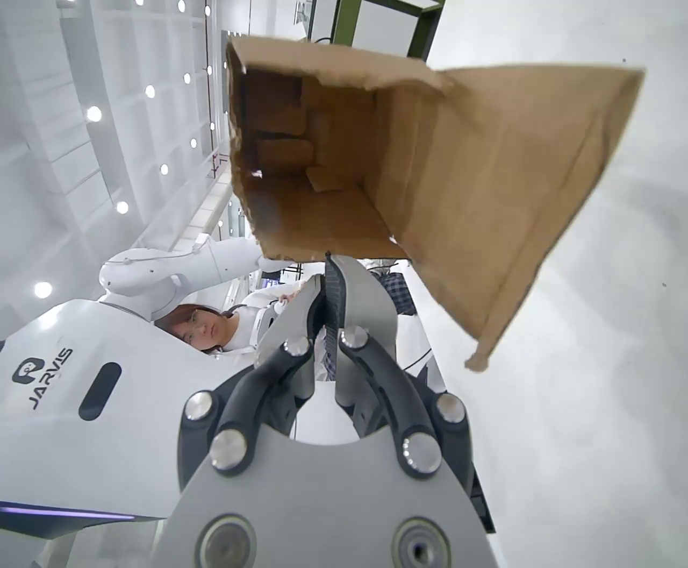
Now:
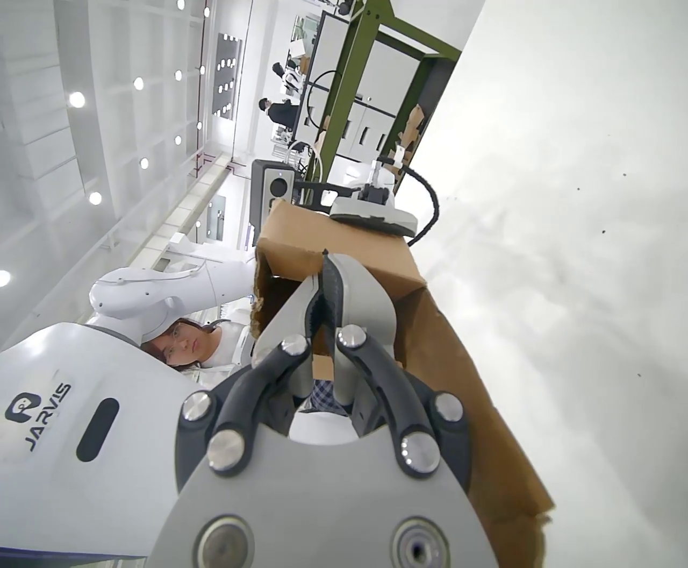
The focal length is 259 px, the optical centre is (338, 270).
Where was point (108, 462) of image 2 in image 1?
[111, 423]
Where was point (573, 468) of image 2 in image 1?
[595, 411]
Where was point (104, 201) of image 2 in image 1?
[130, 210]
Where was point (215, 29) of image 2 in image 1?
[218, 27]
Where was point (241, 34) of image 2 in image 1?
[244, 28]
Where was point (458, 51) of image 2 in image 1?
out of view
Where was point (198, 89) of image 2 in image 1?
[207, 90]
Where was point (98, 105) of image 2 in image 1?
[114, 117]
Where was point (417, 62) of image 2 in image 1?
[415, 19]
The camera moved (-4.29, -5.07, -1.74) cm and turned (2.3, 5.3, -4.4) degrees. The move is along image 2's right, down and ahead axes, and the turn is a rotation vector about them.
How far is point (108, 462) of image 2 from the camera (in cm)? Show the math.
Same point in image 1: (111, 423)
Lens distortion: too large to triangulate
Depth ≈ 26.0 cm
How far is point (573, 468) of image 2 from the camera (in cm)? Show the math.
Same point in image 1: (595, 411)
Lens distortion: too large to triangulate
Depth ≈ 20.2 cm
